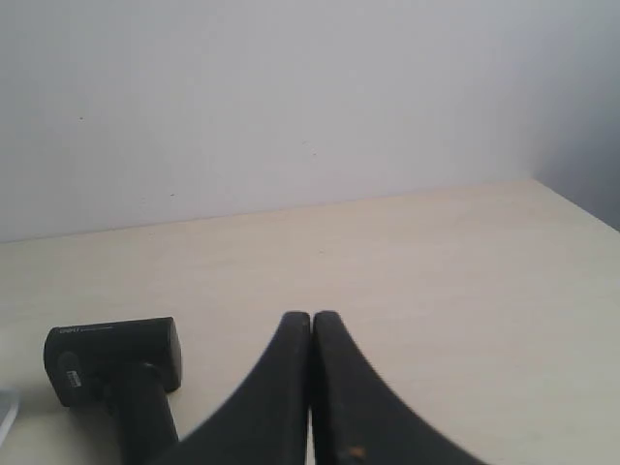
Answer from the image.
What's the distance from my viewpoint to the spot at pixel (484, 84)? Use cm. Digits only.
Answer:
61.8
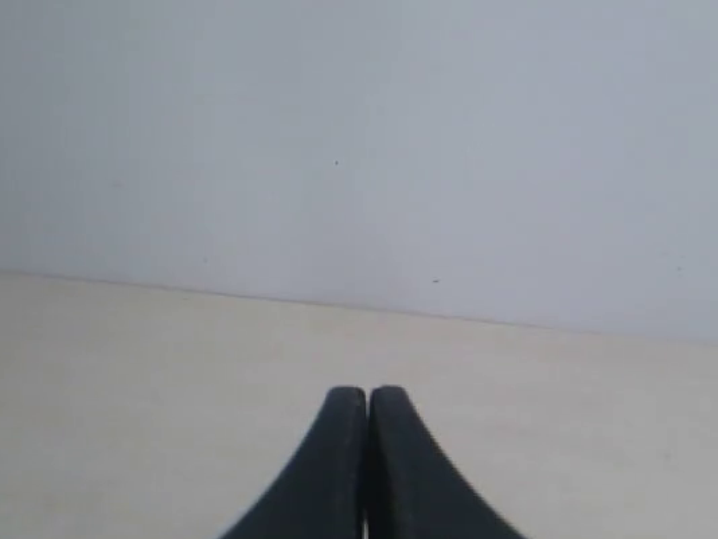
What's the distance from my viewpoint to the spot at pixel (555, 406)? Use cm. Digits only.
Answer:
53.7
